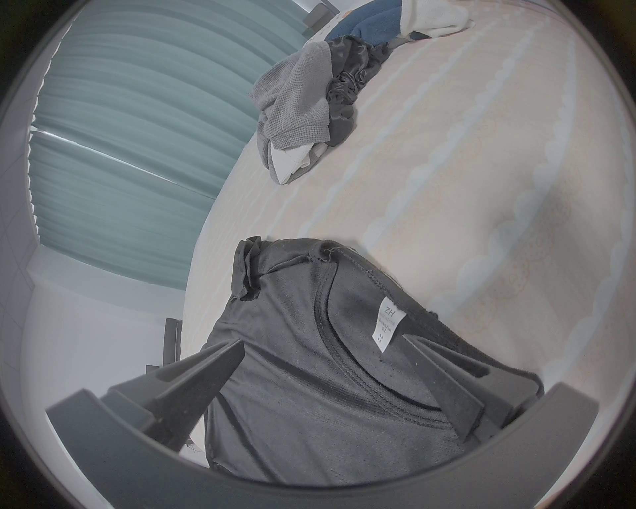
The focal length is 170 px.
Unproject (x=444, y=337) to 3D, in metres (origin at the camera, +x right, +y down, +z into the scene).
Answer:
(0.072, 0.047, 0.078)

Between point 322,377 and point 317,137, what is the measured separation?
254 millimetres

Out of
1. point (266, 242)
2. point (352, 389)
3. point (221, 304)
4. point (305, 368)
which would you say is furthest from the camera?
point (221, 304)

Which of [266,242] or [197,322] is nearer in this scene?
[266,242]

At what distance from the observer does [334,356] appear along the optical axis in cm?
12.7

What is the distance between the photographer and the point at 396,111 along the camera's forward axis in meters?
0.15

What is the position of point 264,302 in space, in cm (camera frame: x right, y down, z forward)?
(-7.0, 6.3, 21.6)

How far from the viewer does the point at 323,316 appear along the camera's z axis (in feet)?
0.47

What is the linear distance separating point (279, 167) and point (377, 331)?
259mm

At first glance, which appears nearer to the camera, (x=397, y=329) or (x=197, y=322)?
(x=397, y=329)

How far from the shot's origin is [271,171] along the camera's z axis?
0.953 feet

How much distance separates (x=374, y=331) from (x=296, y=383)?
0.322ft

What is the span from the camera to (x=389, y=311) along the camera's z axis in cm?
10.7

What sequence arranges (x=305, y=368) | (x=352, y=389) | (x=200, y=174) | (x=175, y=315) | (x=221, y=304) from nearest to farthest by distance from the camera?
(x=352, y=389)
(x=305, y=368)
(x=221, y=304)
(x=200, y=174)
(x=175, y=315)

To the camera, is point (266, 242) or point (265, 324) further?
point (266, 242)

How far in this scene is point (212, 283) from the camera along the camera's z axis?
1.548ft

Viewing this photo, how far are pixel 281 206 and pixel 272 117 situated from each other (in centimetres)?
13.3

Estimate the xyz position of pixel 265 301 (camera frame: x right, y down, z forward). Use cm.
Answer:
(-6.8, 6.1, 21.5)

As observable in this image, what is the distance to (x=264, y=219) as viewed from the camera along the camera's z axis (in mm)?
302

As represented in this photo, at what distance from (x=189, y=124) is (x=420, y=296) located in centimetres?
163.2

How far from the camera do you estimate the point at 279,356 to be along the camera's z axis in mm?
171

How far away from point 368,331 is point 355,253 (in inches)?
2.30

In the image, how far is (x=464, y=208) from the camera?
9.0 centimetres
